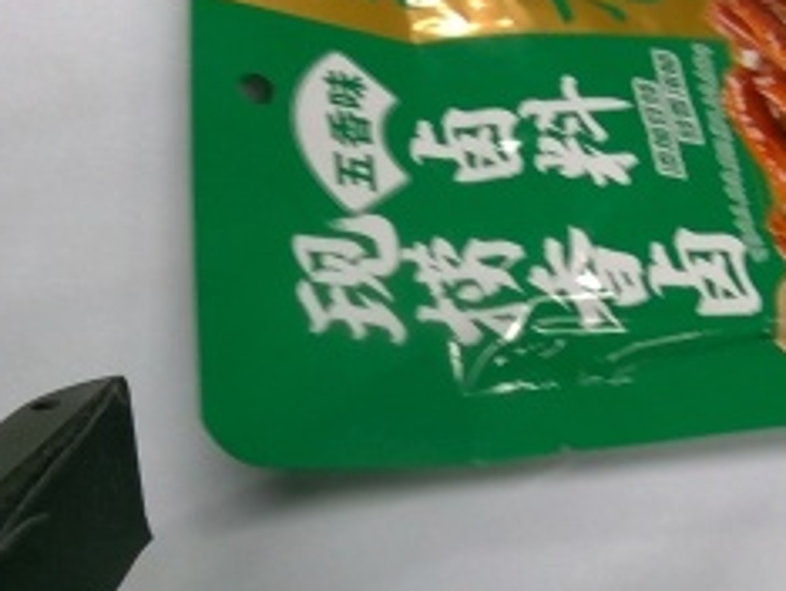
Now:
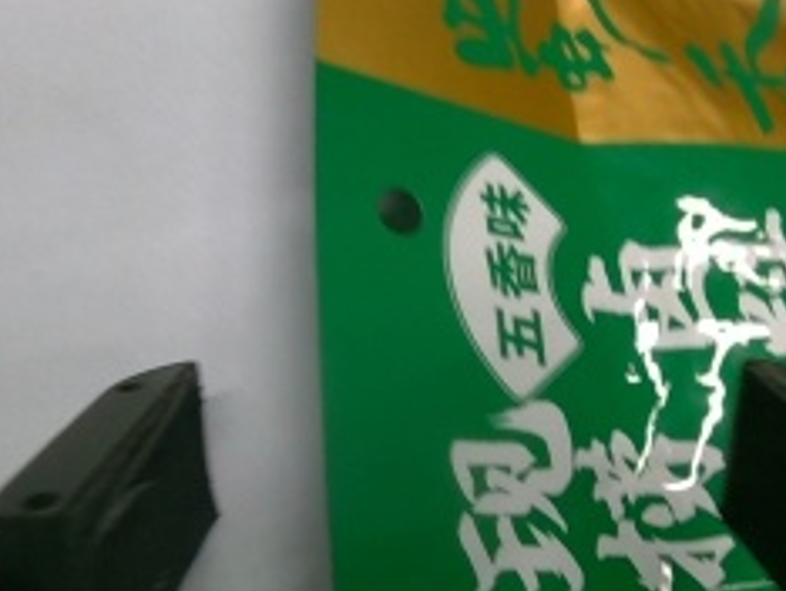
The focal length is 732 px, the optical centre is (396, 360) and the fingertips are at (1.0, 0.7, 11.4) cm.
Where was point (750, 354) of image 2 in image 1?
[549, 180]
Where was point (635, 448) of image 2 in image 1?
[453, 249]
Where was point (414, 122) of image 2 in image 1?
[269, 31]
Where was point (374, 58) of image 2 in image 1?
out of view
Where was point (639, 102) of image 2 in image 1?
[463, 10]
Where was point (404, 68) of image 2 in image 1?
out of view
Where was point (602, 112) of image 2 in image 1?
[432, 21]
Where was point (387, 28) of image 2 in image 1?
out of view
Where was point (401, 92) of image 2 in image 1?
[258, 11]
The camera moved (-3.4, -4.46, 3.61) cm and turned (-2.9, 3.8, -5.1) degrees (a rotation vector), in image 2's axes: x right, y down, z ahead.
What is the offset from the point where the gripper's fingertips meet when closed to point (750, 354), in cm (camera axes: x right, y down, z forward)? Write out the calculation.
In image 1: (549, 180)
Lens distortion: small
With the camera's turn undone = (549, 180) rotated by (2.9, -3.8, 5.1) degrees = (518, 155)
Parallax in x = 518 - 750 = -232 px
Pixels from centre = 518 - 396 = 122 px
Depth = (focal length × move right - pixels from centre × move ahead) / parallax = (732 × (-3.4) - 122 × 3.61) / (-232) = (-2488.8 - 440.42) / (-232) = -2929.22 / (-232) = 12.6 cm
Right of the camera = (x - centre x) × depth / focal length = (750 - 396) × 12.6 / 732 = 6.1 cm
Down from the camera = (y - centre y) × depth / focal length = (354 - 360) × 12.6 / 732 = -0.1 cm
Offset = (right, down, depth) - fingertips = (6.1, -0.1, 12.6) - (1.0, 0.7, 11.4) = (5.1, -0.8, 1.2) cm
Is that point where the fingertips would close? no
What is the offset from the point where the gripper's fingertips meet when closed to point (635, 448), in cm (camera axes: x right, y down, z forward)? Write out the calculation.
In image 1: (453, 249)
Lens distortion: small
With the camera's turn undone = (453, 249) rotated by (2.9, -3.8, 5.1) degrees = (416, 215)
Parallax in y = 215 - 448 = -233 px
Pixels from centre = 215 - 360 = -145 px
Depth = (focal length × move down - pixels from centre × move ahead) / parallax = (732 × (-4.46) - (-145) × 3.61) / (-233) = (-3264.72 - (-523.45)) / (-233) = -2741.27 / (-233) = 11.8 cm
Right of the camera = (x - centre x) × depth / focal length = (635 - 396) × 11.8 / 732 = 3.9 cm
Down from the camera = (y - centre y) × depth / focal length = (448 - 360) × 11.8 / 732 = 1.4 cm
Offset = (right, down, depth) - fingertips = (3.9, 1.4, 11.8) - (1.0, 0.7, 11.4) = (2.9, 0.7, 0.4) cm
Is that point where the fingertips would close? maybe
